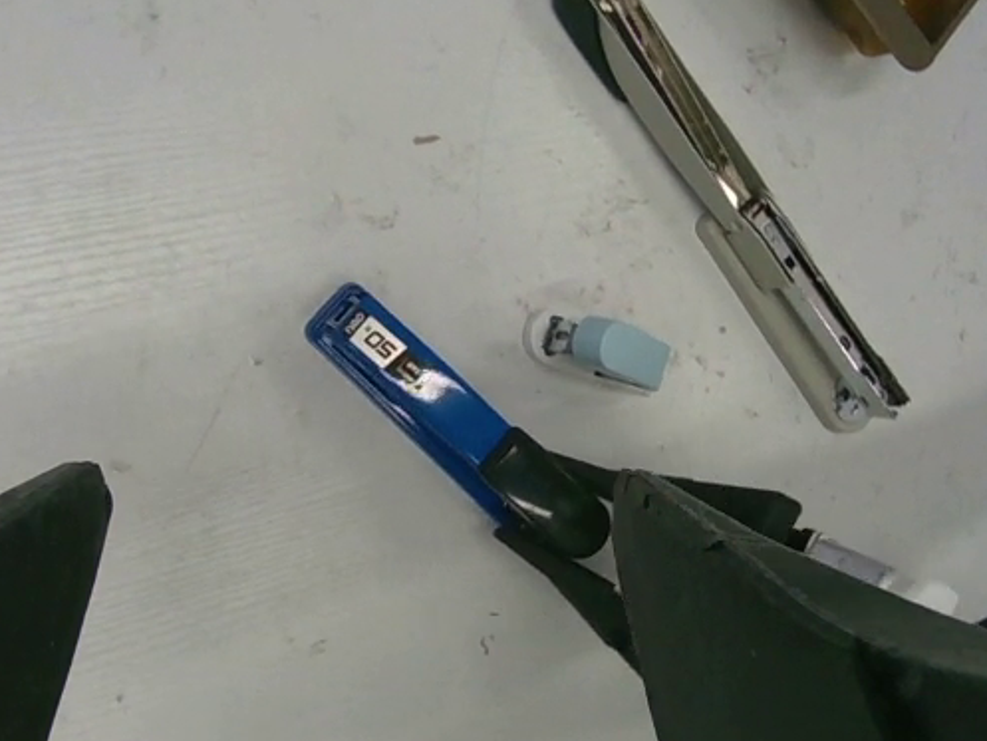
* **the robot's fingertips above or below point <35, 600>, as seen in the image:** above
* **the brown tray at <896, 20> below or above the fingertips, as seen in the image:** above
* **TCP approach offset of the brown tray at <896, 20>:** 12.3 in
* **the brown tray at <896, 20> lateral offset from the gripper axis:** right 9.6 in
